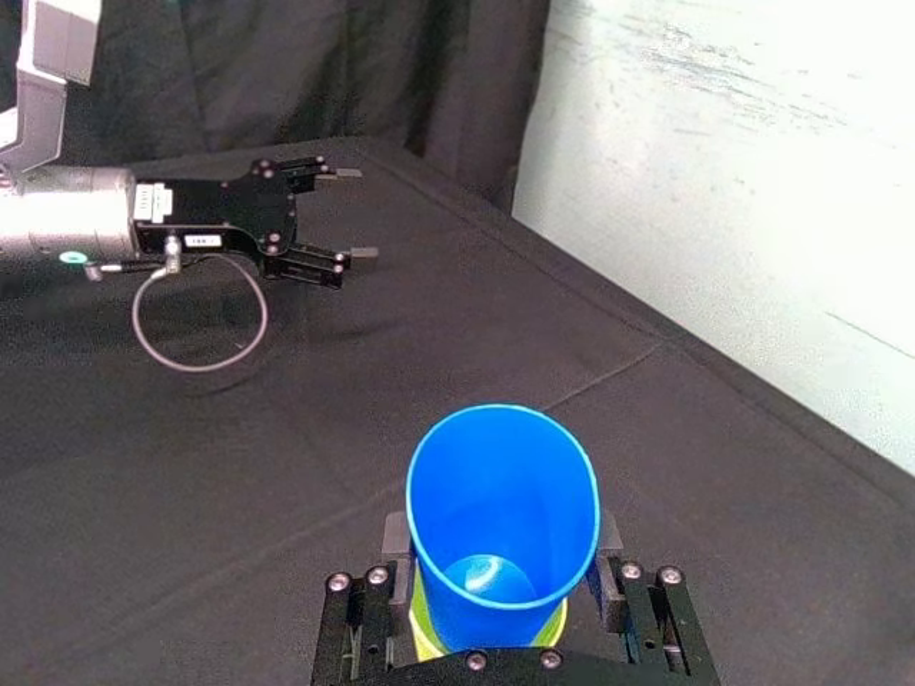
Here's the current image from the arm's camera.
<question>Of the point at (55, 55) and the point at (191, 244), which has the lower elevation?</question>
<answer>The point at (191, 244) is lower.</answer>
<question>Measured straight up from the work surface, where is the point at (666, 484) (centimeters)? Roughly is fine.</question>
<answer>Its height is 0 centimeters.</answer>
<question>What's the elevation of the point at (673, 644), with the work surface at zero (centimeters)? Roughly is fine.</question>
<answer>Its height is 17 centimeters.</answer>
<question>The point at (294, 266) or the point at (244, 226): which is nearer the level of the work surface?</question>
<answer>The point at (294, 266) is lower.</answer>
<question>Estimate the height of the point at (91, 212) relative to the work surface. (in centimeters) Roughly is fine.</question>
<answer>Its height is 13 centimeters.</answer>
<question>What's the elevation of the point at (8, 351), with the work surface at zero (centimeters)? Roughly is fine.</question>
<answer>Its height is 0 centimeters.</answer>
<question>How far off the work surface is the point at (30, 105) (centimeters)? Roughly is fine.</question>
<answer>It's 20 centimeters up.</answer>
